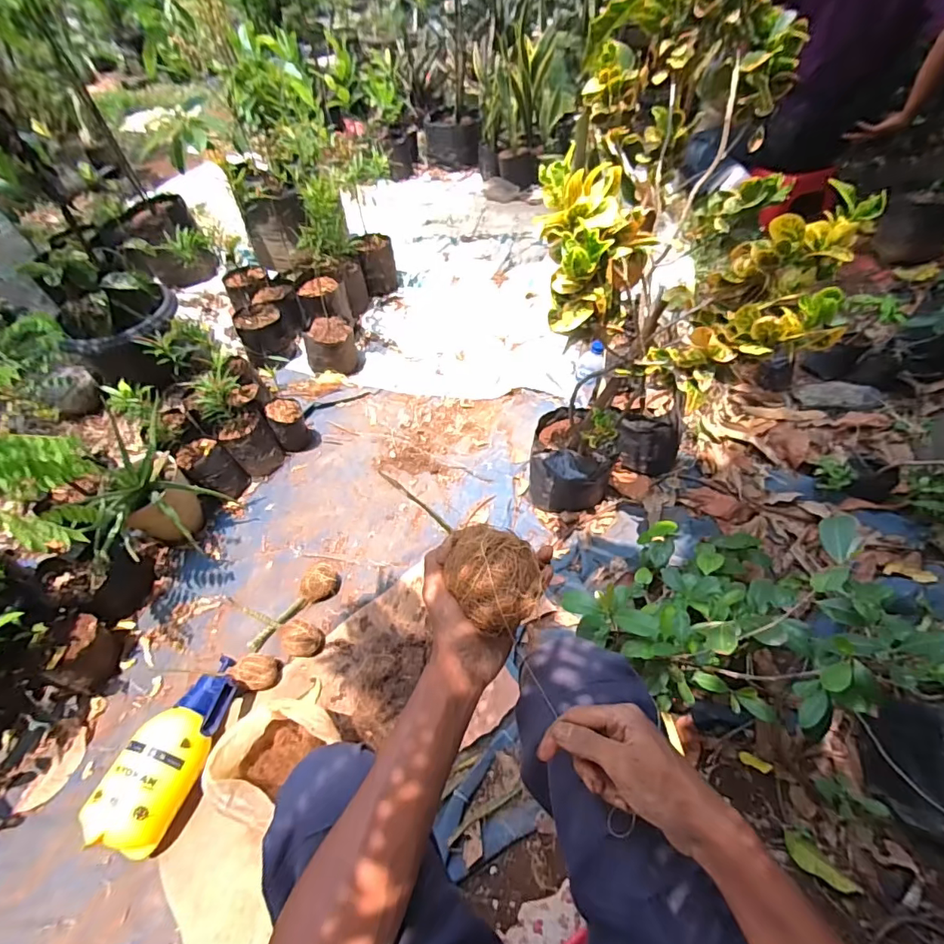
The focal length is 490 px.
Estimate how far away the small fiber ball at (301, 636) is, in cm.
105.6
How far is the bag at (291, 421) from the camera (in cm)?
138.5
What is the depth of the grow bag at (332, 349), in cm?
160.4
